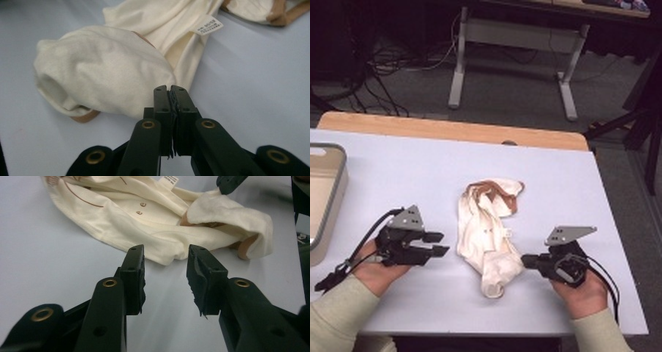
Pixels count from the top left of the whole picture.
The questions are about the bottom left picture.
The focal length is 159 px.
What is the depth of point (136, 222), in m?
0.182
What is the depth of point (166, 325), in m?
0.140
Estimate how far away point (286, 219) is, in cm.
26.0
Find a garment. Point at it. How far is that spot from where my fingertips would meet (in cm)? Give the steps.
Where the fingertips would meet: pixel (169, 266), depth ≈ 11.2 cm
Garment: pixel (146, 223), depth ≈ 19.9 cm
Forward = object depth - fingertip depth = 19.9 - 11.2 = 8.7 cm
Right of the fingertips ≈ -2.0 cm
Down from the fingertips ≈ -5.3 cm
Straight-line distance = √(forward² + right² + down²) = √(8.7² + (-2.0)² + (-5.3)²) = 10.4 cm
